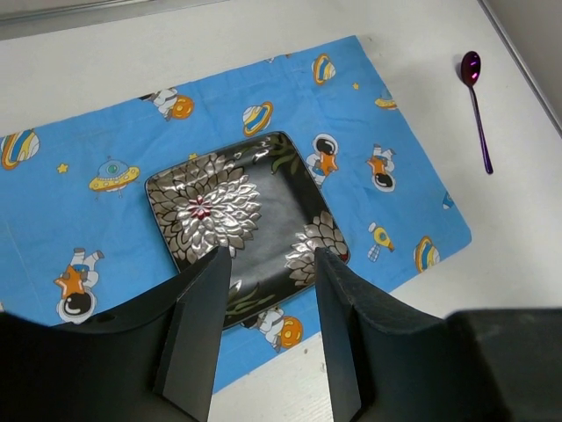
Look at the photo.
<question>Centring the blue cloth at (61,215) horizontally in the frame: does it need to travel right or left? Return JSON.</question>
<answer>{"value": "right"}</answer>
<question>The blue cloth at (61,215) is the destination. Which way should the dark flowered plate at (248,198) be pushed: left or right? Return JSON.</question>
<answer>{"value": "left"}</answer>
